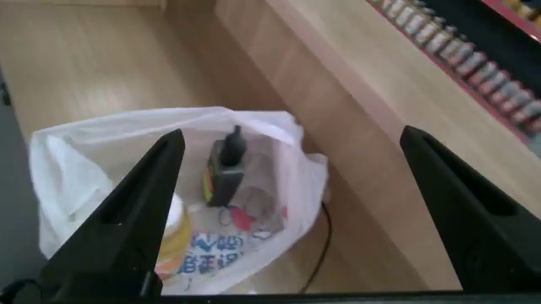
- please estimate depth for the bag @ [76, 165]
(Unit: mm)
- 305 millimetres
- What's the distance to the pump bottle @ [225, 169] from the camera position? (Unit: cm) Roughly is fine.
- 36 centimetres
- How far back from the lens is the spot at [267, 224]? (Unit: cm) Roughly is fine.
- 42 centimetres
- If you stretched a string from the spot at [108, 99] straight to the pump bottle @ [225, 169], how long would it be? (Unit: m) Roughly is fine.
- 0.27 metres
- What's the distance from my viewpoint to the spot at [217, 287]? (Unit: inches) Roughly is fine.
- 12 inches
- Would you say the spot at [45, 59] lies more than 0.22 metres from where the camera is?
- yes
